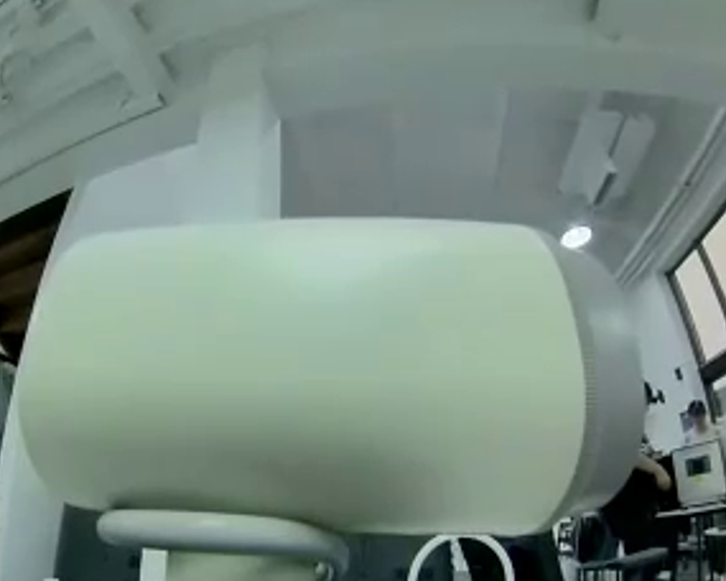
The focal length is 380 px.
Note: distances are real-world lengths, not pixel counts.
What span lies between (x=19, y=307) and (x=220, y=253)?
3.175 meters

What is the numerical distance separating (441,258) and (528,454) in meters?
0.041

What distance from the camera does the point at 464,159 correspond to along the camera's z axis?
580.6 centimetres

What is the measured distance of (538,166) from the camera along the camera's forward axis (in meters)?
5.894

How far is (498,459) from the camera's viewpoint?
0.229 feet

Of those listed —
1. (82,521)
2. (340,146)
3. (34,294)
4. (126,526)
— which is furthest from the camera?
(340,146)

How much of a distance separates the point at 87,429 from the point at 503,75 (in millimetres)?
1843

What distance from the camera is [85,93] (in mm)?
1497

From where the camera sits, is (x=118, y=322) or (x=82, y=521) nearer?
(x=118, y=322)

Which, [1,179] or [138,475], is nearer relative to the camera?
[138,475]

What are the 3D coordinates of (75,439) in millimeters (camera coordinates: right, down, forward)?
(-58, 28, 59)

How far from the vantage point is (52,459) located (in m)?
0.059

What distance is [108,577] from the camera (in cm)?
75.2

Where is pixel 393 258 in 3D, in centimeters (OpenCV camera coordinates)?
(0.6, -0.6, 7.9)

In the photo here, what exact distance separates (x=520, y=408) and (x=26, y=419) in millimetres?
102

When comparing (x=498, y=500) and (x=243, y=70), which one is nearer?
(x=498, y=500)

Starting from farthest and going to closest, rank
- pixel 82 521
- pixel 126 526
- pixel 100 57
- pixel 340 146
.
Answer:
pixel 340 146 > pixel 100 57 > pixel 82 521 > pixel 126 526

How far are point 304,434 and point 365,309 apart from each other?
2.6 cm

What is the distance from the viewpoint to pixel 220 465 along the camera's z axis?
0.210 ft

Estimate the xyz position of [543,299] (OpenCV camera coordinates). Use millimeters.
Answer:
(36, 1, 79)

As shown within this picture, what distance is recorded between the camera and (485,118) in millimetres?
5276

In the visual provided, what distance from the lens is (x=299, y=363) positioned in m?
0.068

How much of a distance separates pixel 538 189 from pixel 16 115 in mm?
6519
